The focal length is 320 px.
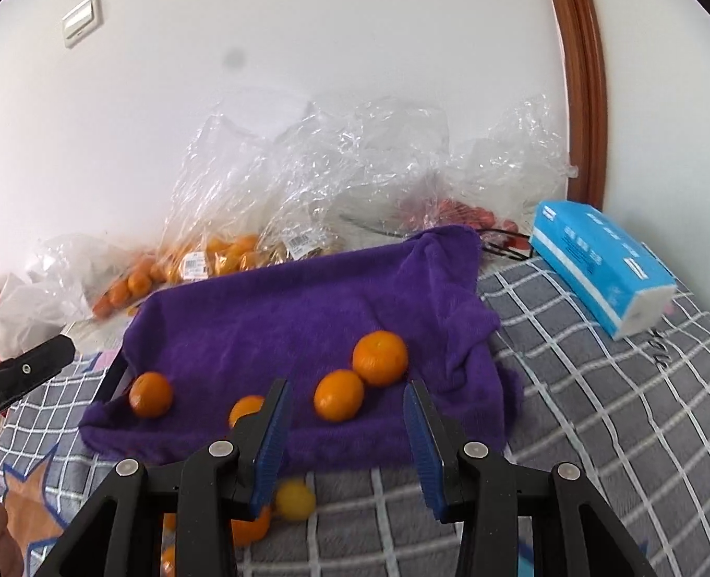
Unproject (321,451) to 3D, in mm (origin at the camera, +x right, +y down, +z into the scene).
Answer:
(-19, 93, 168)

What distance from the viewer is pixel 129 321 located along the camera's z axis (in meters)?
0.362

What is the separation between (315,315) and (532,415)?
0.207 meters

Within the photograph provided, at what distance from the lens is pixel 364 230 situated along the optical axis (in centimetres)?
36.8

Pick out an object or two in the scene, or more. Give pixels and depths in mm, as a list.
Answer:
- purple towel [301,317]: 305 mm
- grey checked blanket [603,421]: 151 mm
- blue tissue pack [603,265]: 209 mm

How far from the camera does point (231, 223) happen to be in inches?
15.83

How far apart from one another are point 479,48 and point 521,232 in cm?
29.3

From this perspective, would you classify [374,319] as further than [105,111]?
No

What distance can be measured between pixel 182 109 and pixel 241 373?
392 millimetres

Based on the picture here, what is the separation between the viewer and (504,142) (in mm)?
372

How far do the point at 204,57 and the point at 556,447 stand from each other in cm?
57.6

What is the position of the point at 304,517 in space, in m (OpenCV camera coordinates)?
(-0.028, 0.130, 0.148)

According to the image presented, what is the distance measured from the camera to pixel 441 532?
133mm

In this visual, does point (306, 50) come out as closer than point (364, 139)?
No

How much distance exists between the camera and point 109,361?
0.972ft

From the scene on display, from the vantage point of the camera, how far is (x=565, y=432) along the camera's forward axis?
15.3 cm

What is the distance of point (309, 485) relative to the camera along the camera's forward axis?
0.563 ft

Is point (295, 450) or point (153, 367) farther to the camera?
point (153, 367)
